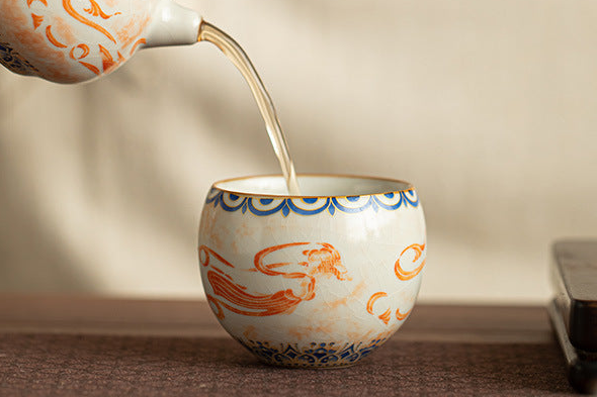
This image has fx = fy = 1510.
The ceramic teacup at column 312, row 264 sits 46 centimetres from the camera.
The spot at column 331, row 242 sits 46 centimetres from the camera.
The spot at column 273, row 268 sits 46 centimetres from the camera.
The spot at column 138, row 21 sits 48 centimetres from the camera.
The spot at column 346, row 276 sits 46 centimetres from the camera.
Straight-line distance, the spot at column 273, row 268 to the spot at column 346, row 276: 2 centimetres.
